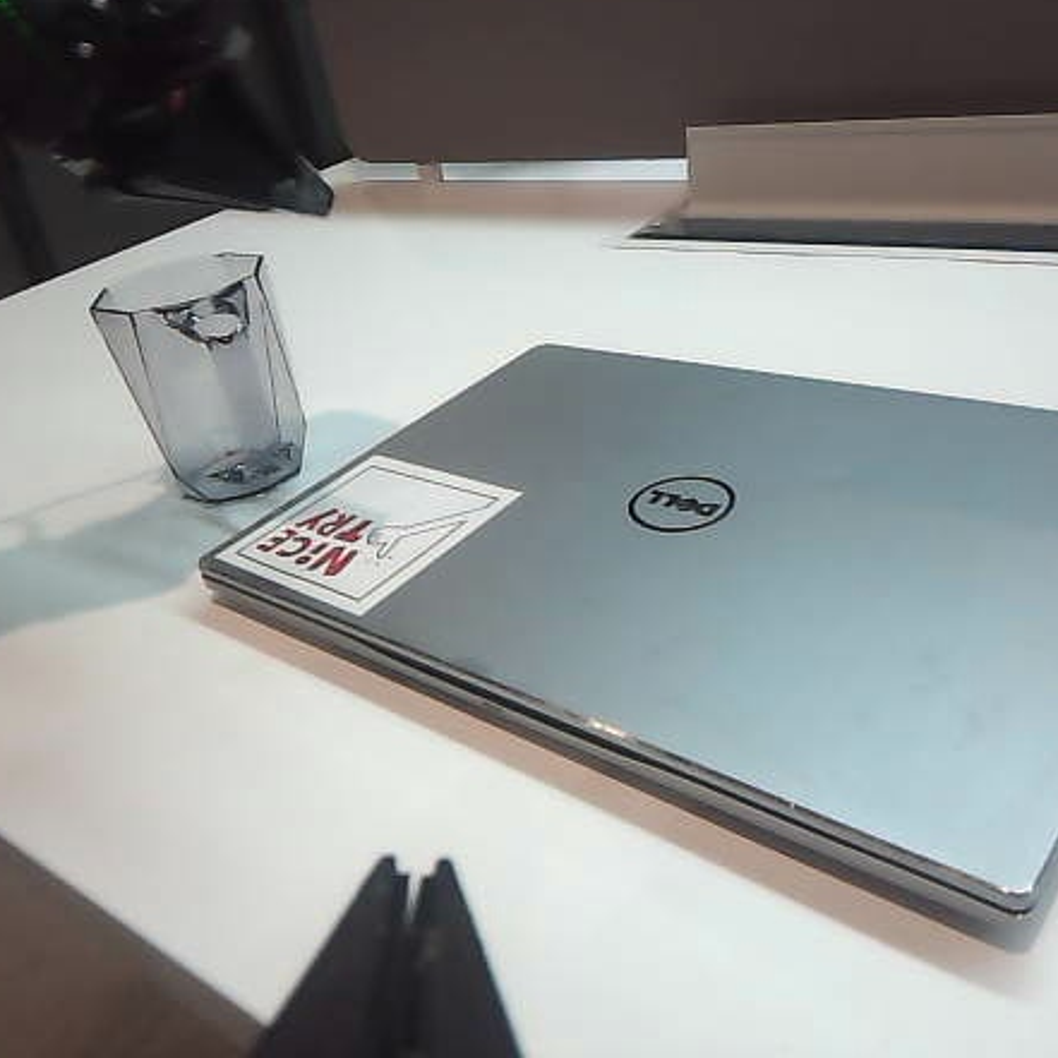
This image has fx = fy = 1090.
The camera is 231 millimeters above the work surface.
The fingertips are 156 millimeters off the work surface.
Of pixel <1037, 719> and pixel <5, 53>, pixel <1037, 719> is lower.
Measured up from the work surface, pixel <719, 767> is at 18 millimeters.
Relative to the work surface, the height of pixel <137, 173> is 172 millimeters.
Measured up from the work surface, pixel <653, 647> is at 19 millimeters.
